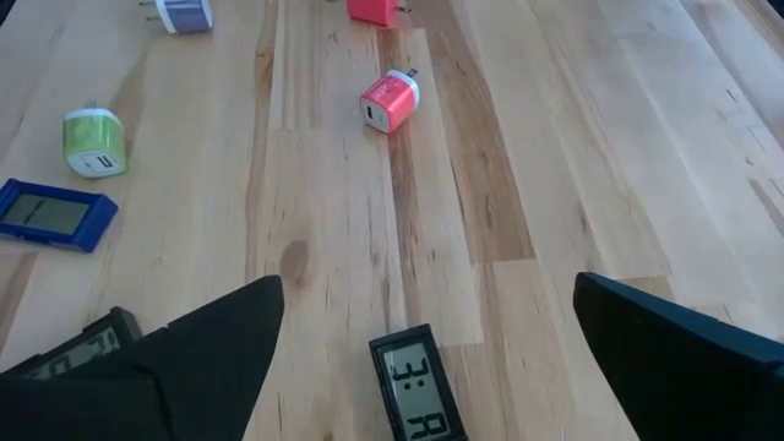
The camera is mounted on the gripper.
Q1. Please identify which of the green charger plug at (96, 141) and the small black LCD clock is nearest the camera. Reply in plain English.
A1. Between the small black LCD clock and the green charger plug at (96, 141), the nearer to the camera turns out to be the small black LCD clock.

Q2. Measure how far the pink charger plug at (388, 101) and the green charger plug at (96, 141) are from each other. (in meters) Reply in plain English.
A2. The pink charger plug at (388, 101) and the green charger plug at (96, 141) sit about 0.19 m from each other.

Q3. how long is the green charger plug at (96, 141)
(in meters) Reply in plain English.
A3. The longest visible dimension of the green charger plug at (96, 141) is 0.05 m.

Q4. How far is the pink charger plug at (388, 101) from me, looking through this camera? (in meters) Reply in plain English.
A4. In camera coordinates, the pink charger plug at (388, 101) has a depth of 0.28 m.

